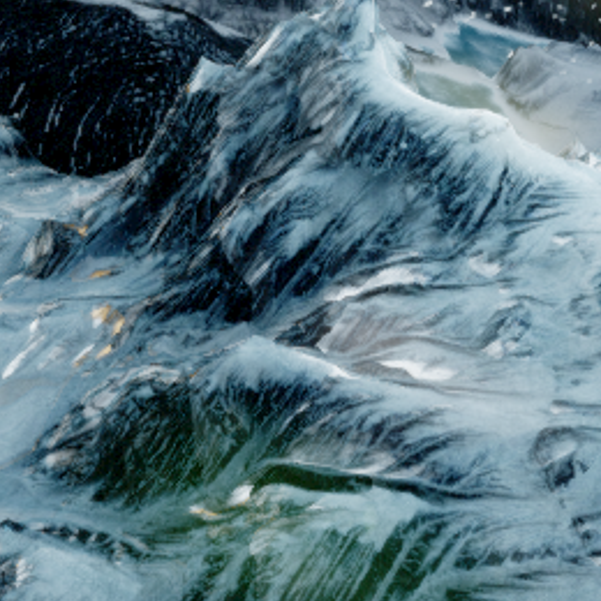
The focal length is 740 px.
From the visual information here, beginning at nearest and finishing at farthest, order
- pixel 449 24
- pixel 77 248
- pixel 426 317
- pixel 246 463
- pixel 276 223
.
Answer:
pixel 246 463 < pixel 426 317 < pixel 276 223 < pixel 77 248 < pixel 449 24

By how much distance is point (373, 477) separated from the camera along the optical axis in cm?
244

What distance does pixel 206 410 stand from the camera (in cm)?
274

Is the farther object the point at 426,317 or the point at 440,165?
the point at 440,165

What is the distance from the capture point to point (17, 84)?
7.54m

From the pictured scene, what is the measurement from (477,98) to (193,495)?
38.3 feet

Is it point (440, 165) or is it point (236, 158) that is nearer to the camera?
point (440, 165)

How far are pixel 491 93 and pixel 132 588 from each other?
12.3m

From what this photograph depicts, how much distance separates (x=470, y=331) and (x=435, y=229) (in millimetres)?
628

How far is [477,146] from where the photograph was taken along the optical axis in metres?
3.34

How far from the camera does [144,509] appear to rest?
2831 mm

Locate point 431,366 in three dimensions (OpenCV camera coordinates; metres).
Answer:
(0.50, 0.24, 2.76)

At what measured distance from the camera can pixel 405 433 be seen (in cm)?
251

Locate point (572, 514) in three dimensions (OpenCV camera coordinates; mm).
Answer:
(798, 622, 2113)

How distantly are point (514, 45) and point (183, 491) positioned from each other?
51.1ft

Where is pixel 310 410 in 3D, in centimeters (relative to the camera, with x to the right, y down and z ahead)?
(6, 37, 271)

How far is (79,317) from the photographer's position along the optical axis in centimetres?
396

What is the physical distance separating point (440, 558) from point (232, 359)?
3.34 feet

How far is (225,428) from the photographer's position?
108 inches

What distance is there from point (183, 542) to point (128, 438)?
52 centimetres

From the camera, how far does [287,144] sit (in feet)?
12.6

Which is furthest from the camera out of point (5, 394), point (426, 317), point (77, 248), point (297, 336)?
point (77, 248)

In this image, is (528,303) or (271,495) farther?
(528,303)
